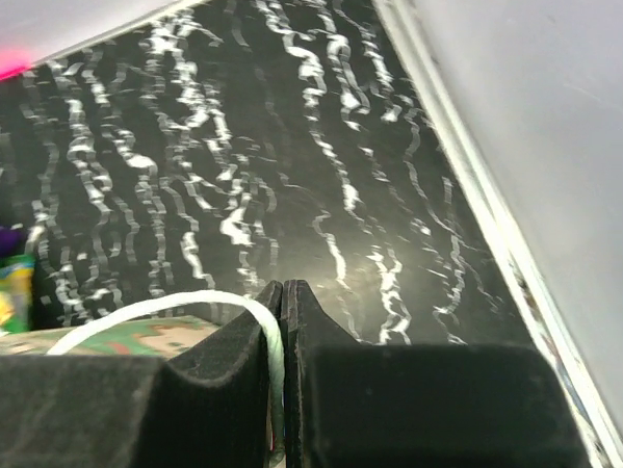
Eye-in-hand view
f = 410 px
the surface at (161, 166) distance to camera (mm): 454
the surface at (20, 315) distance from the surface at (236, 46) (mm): 364
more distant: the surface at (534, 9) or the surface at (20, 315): surface at (20, 315)
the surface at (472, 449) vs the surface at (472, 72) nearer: surface at (472, 449)
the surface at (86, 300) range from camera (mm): 426
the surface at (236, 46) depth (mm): 481
